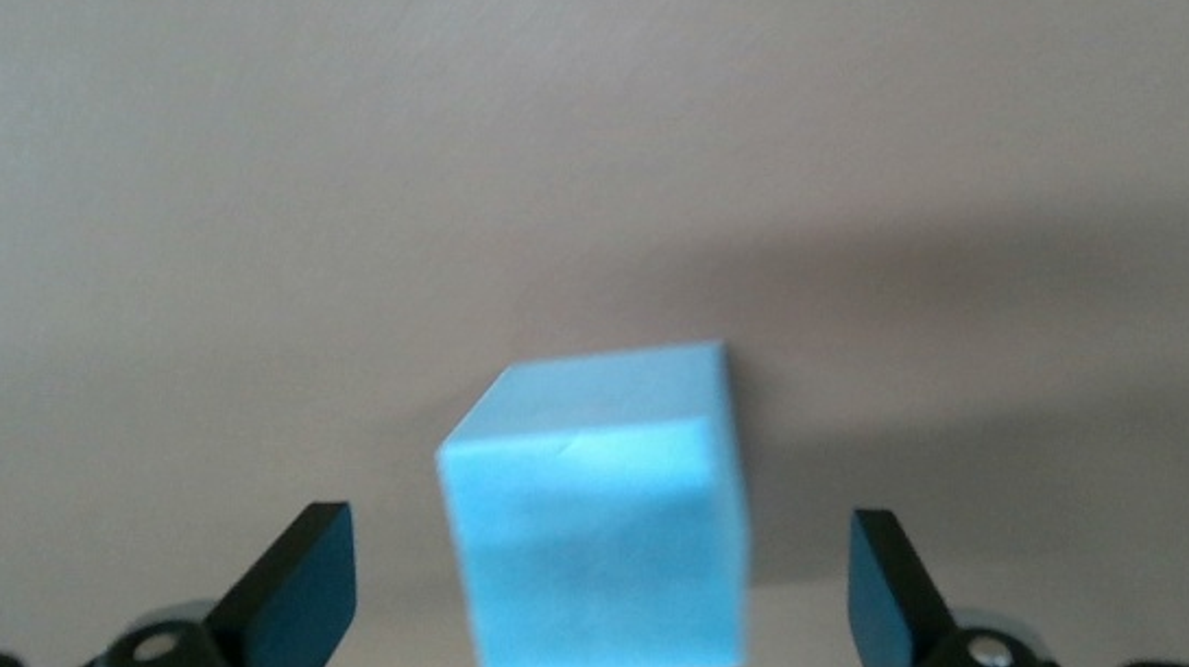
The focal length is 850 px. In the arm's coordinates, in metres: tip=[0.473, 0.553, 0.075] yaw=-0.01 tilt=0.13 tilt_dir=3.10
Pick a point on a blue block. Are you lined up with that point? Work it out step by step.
Blue block: at (601, 508)
Where the gripper would land: (619, 500)
Offset right in the picture: about -0.004 m
Offset up in the picture: about -0.001 m
Picture right, in the arm's axes = (cos(yaw), sin(yaw)) = (cos(-0.01), sin(-0.01)) = (1.000, -0.010)
Picture up, in the arm's axes = (-sin(yaw), cos(yaw)) = (0.010, 1.000)
Move = offset right * picture right + offset up * picture up = -0.004 * (1.000, -0.010) + (-0.001) * (0.010, 1.000) = (-0.004, -0.001) m
Goal = tip + move = (0.473, 0.553) + (-0.004, -0.001) = (0.469, 0.552) m
Distance to move = sqrt((-0.004)^2 + (-0.001)^2) = 0.004 m
Lined up (within 0.02 m)? 0.004 < 0.02, so yes
